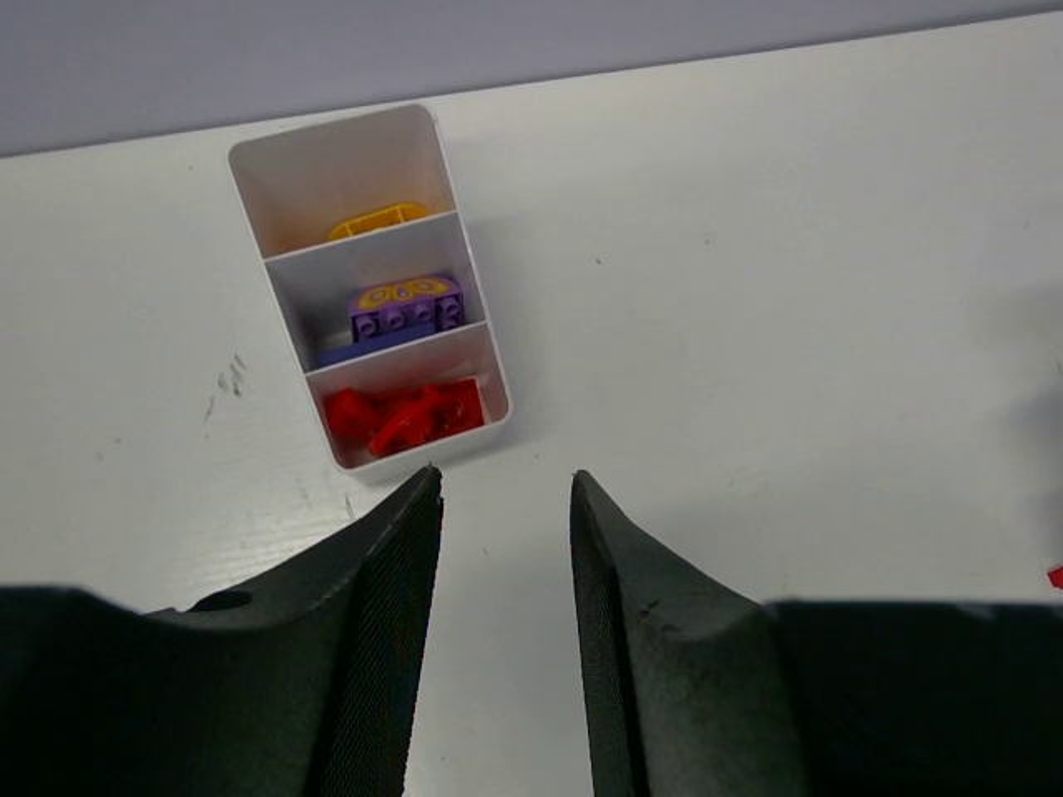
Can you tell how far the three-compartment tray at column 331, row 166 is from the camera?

roughly 12.6 in

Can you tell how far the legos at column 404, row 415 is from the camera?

roughly 13.4 in

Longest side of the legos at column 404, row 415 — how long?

roughly 3.5 in

